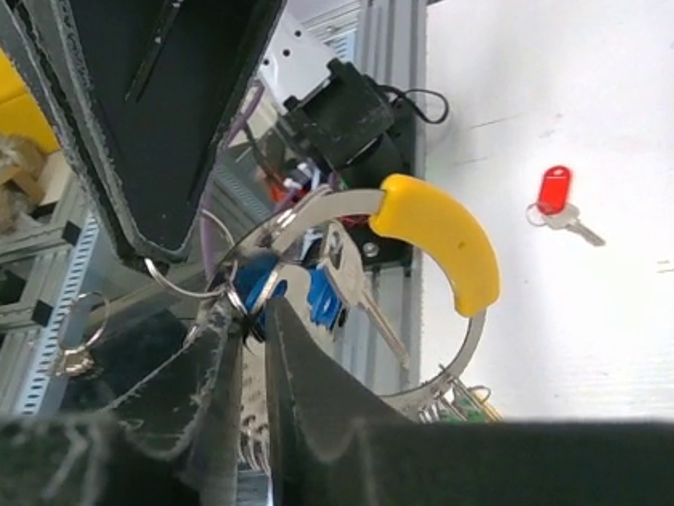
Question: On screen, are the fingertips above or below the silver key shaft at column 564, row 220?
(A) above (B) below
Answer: B

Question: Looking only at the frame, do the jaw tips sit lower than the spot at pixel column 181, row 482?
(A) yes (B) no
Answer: B

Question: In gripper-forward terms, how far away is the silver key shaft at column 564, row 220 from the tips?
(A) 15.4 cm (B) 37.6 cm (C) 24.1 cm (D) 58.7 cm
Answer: C

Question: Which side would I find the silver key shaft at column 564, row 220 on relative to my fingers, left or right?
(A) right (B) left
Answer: A

